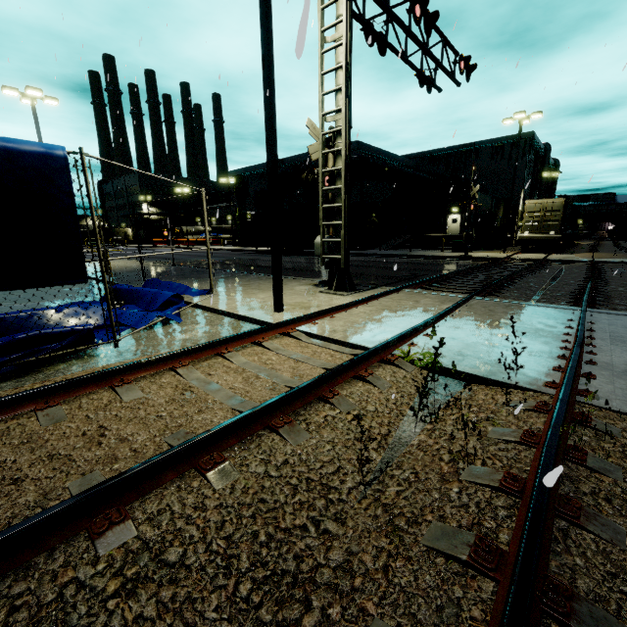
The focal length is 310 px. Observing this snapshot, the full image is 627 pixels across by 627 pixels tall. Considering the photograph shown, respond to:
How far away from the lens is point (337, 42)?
779cm

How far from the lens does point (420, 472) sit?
2520mm

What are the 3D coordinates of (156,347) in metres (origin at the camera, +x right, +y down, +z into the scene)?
(-2.82, 0.61, 5.62)

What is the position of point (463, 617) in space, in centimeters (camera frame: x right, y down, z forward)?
(71, 144, 149)

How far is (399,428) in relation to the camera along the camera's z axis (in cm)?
318

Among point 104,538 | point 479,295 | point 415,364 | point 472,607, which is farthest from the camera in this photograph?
point 479,295

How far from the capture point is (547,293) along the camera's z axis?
1035 centimetres

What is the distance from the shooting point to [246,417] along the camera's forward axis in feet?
9.26

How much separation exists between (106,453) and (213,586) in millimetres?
1594

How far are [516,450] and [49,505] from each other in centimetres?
357

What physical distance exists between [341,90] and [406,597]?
391 inches

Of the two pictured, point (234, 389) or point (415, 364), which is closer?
point (234, 389)

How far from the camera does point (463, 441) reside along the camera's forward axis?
2.87 metres

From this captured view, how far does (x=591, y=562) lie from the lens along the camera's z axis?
5.67 feet

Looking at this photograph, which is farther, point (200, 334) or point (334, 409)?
point (200, 334)

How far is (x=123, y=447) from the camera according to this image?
2.77m

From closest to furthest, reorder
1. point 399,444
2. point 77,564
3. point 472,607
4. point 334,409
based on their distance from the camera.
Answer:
point 472,607
point 77,564
point 399,444
point 334,409

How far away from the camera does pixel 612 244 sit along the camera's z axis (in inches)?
1483

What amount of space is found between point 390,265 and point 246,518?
1913 cm

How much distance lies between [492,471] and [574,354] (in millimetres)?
2858

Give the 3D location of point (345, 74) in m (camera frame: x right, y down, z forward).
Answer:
(0.79, -5.93, 7.79)

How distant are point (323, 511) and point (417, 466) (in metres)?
0.89
